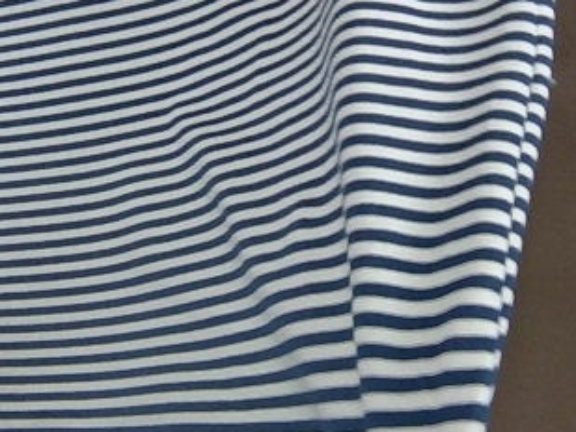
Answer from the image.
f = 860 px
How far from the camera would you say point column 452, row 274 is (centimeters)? 21.6 centimeters
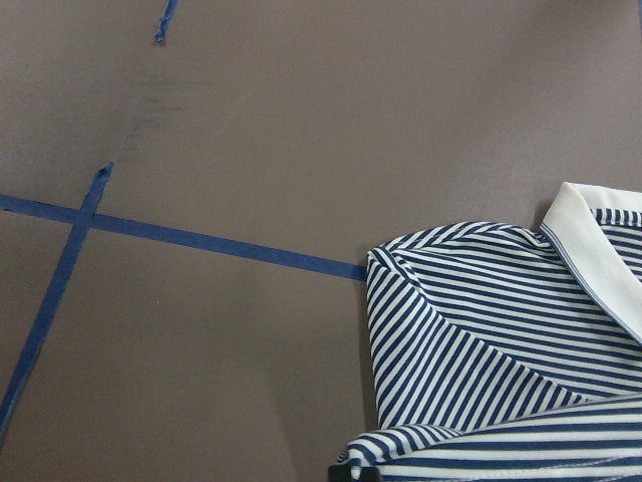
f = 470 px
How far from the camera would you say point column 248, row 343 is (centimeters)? 28.0 centimeters
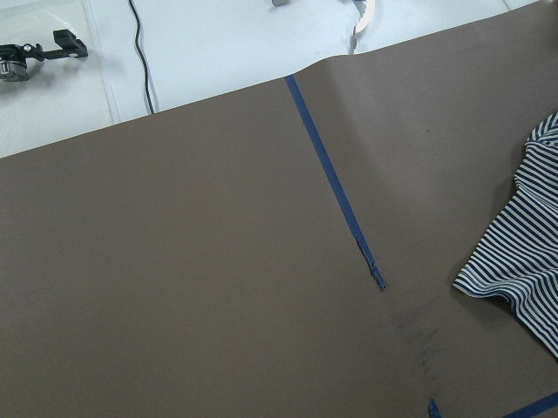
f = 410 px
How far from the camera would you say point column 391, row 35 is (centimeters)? 60.7 centimeters
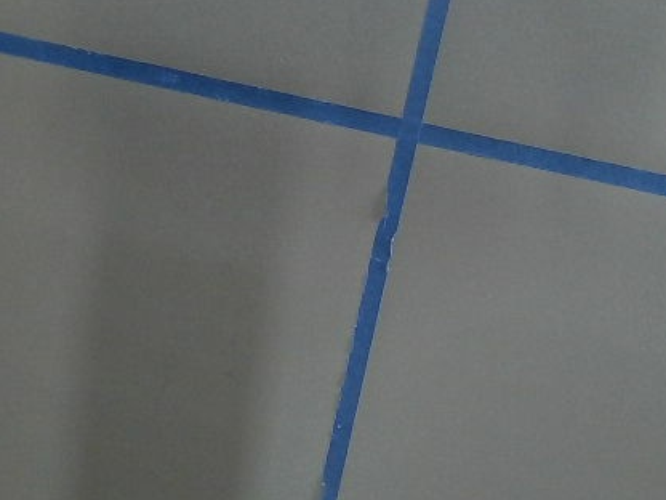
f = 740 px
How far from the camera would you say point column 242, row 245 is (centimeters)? 37.5 centimeters
